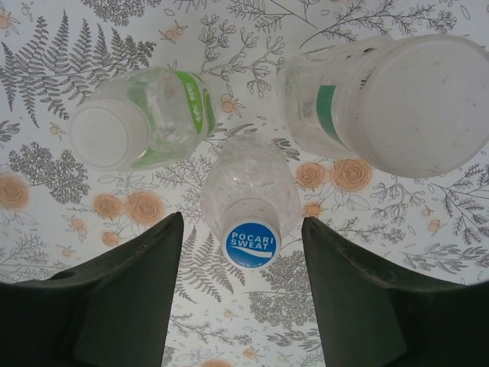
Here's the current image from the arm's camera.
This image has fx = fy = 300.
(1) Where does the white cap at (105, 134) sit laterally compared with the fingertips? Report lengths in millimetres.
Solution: Left 60 mm
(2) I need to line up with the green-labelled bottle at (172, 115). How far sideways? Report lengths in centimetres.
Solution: Left 4.1 cm
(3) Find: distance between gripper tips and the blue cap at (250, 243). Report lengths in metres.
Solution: Approximately 0.014 m
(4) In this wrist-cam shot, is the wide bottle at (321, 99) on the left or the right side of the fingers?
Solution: Right
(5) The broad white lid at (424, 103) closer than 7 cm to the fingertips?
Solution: Nope
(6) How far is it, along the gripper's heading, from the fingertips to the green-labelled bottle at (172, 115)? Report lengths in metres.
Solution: Approximately 0.060 m
